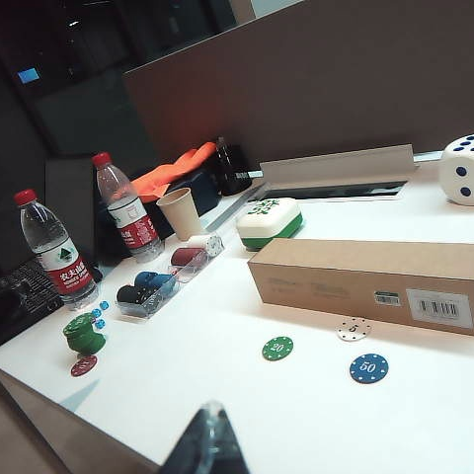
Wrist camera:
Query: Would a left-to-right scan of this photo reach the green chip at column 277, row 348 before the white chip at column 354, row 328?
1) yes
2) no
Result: 1
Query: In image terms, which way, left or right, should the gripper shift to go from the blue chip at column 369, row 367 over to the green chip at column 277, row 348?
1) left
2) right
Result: 1
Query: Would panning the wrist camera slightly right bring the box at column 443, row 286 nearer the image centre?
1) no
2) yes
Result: 2
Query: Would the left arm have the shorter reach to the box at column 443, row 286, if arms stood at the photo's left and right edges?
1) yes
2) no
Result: 2
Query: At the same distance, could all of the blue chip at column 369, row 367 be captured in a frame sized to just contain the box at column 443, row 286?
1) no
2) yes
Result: 2
